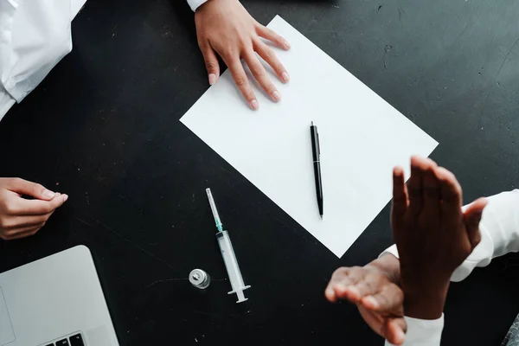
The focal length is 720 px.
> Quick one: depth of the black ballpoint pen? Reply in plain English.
39.7 inches.
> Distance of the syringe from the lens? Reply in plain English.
39.9 inches or so.
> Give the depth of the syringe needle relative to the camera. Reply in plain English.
That's 40.2 inches.
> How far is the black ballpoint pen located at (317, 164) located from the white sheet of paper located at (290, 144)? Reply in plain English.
About 1.9 inches.
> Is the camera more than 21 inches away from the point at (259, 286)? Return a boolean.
True
